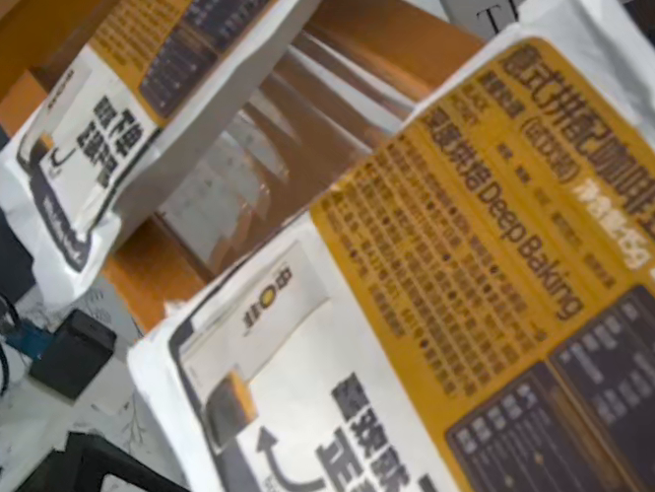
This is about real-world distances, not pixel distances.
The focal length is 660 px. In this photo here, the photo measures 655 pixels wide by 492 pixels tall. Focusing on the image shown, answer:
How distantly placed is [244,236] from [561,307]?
10.0 centimetres

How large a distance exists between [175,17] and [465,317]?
12.3 centimetres

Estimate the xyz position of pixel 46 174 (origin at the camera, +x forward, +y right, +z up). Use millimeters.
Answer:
(206, -72, 17)

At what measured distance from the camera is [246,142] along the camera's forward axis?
0.635 ft

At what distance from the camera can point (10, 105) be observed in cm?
27.0

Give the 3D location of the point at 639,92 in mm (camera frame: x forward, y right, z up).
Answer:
(100, 51, 24)

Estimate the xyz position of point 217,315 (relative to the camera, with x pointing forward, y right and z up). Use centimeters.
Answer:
(14.1, -2.0, -1.3)

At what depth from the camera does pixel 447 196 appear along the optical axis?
0.12 m

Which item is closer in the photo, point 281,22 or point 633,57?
point 633,57

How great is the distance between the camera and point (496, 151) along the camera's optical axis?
0.11m

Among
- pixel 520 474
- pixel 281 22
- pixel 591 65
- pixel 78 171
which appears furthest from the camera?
pixel 78 171

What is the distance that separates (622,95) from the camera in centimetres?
10.2

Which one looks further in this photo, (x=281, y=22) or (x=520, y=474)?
(x=281, y=22)

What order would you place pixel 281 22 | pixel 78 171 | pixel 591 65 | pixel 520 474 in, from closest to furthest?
pixel 520 474
pixel 591 65
pixel 281 22
pixel 78 171

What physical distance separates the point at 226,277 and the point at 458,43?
3.00 inches

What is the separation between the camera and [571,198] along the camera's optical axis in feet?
0.33

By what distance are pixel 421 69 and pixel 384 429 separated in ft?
0.30

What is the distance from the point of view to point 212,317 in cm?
14.2

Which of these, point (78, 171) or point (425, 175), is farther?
point (78, 171)

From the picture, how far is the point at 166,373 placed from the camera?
0.14 metres

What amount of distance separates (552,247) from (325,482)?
49 mm

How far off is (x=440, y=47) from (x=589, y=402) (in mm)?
104

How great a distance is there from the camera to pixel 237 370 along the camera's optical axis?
0.13 metres
